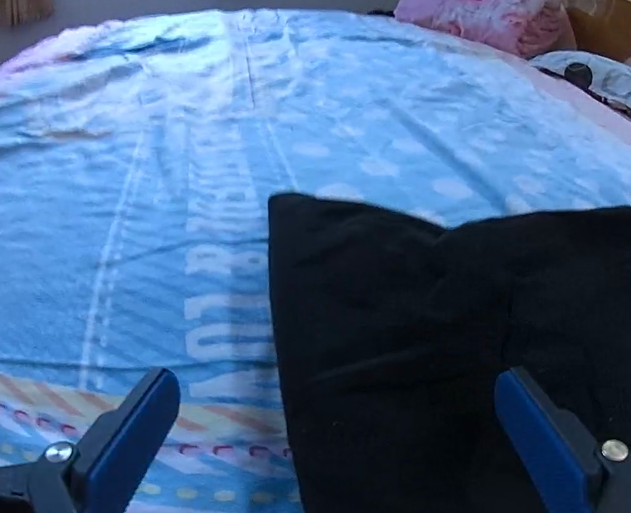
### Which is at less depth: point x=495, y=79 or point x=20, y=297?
Going with point x=20, y=297.

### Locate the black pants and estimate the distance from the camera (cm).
x=502, y=309, 13.9 cm

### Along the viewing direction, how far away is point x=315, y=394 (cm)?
12.4 cm.

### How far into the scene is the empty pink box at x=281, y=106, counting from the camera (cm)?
I can't see the empty pink box here.

